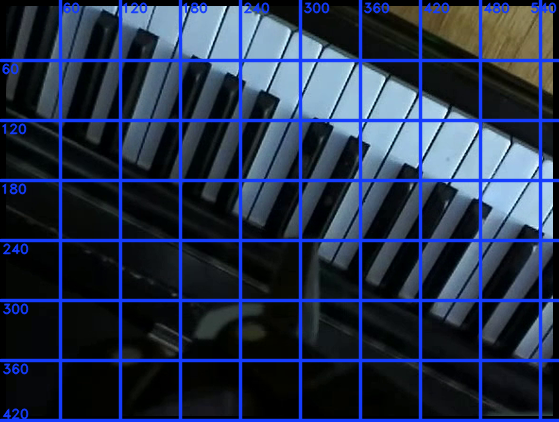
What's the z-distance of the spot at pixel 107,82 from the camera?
Approx. 519 mm.

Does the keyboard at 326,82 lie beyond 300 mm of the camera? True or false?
True.

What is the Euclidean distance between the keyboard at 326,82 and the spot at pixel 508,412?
Approx. 260 mm.

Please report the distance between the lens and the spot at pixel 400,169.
Approx. 481 mm.

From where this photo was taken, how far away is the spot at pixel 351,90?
Approx. 471 mm.

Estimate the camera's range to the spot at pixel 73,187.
Approx. 511 mm.

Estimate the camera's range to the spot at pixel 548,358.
Approx. 500 mm.

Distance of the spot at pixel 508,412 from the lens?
Approx. 466 mm.

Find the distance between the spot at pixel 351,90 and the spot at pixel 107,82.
Approx. 179 mm.

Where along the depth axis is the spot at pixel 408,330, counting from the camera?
Approx. 503 mm.

